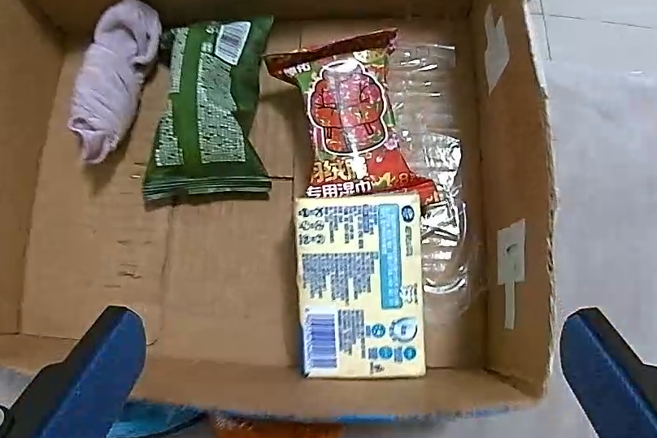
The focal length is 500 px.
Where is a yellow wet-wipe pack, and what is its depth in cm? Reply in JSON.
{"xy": [359, 284], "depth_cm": 22.5}
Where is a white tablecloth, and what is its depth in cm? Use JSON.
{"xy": [640, 186], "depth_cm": 29.7}
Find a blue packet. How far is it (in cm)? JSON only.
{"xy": [148, 422], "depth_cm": 24.6}
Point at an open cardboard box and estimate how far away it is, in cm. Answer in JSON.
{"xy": [526, 105], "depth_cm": 21.6}
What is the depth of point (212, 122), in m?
0.273
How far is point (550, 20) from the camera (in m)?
1.160
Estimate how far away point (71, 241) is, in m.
0.293
